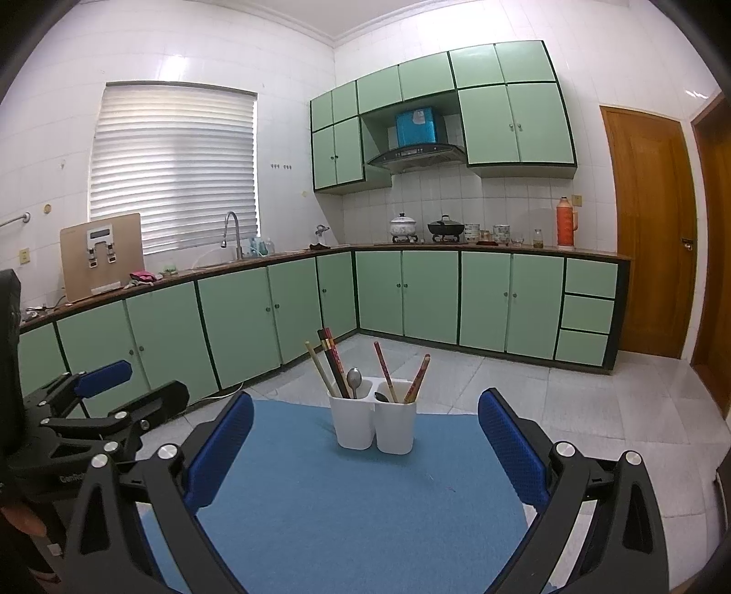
[request] What's the additional depth of the point at [400, 268] compared with the point at [350, 458] in meters?
[reply] 1.70 metres
[request] Estimate how far from the lens the point at [306, 262] is. (in meters)
[reply] 1.99 metres
[request] Pick the farther one: the point at [362, 267] or the point at [450, 242].
[reply] The point at [362, 267]
[request] Depth to the point at [446, 272], please. (in meters)
[reply] 1.93 metres
[request] Compute the depth of the point at [407, 349] in camera coordinates. (in meters)
[reply] 2.16 metres
